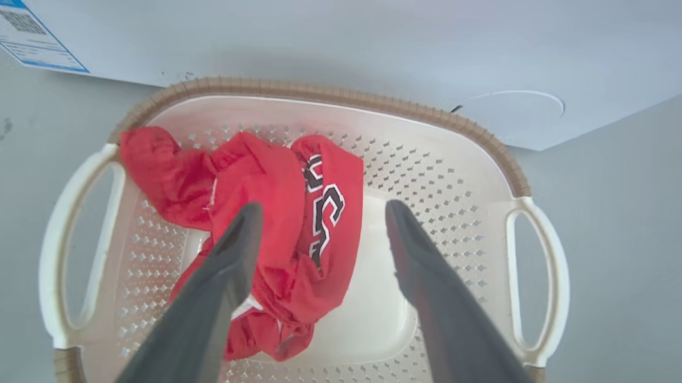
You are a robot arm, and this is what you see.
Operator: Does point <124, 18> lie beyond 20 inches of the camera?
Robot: No.
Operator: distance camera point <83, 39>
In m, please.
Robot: 0.272 metres.
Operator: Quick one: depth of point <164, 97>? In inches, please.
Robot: 8.5 inches.
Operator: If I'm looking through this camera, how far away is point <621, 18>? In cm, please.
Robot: 19.6 centimetres.
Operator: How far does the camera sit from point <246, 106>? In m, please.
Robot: 0.244 metres.
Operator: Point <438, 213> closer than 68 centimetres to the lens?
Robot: Yes.
